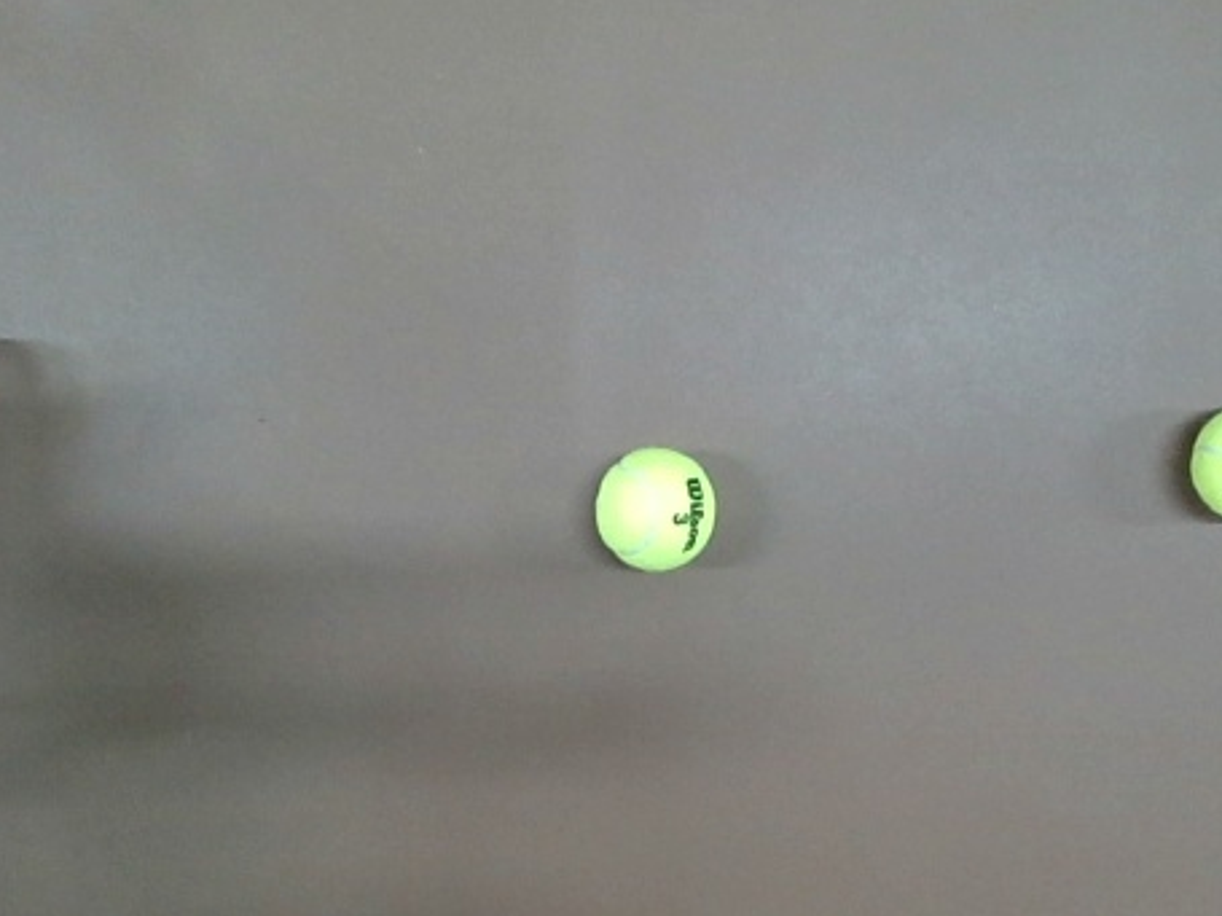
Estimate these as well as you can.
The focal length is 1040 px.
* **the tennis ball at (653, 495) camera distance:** 557 millimetres
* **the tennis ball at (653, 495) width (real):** 64 millimetres
